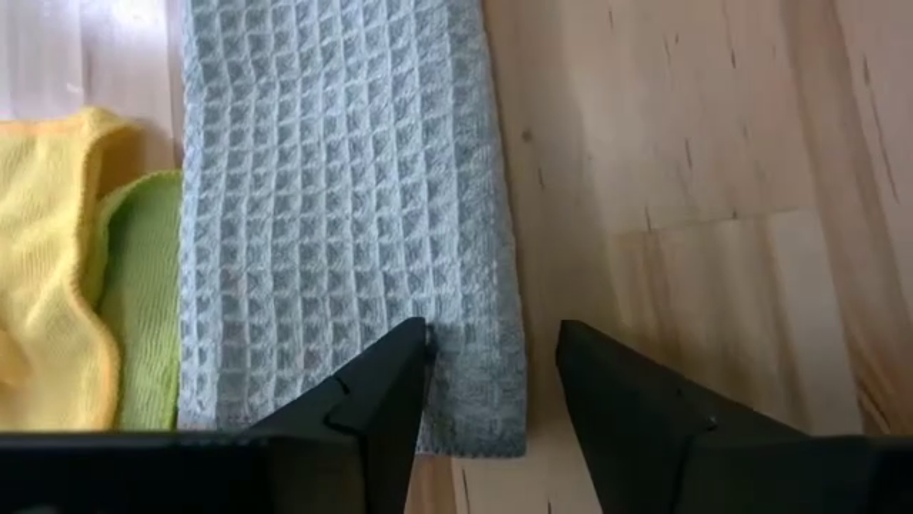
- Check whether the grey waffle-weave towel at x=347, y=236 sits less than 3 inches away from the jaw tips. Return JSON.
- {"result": true}
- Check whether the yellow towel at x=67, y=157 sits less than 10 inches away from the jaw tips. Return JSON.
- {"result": true}
